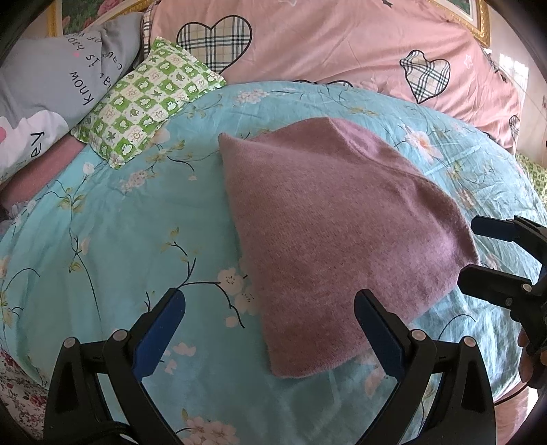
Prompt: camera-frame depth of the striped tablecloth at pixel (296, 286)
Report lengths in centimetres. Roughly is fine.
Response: I'd need a view that shows the striped tablecloth, and this one doesn't.

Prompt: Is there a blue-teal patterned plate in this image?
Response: Nope.

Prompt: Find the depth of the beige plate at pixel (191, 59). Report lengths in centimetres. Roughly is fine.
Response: I can't answer that: there isn't a beige plate in the photo.

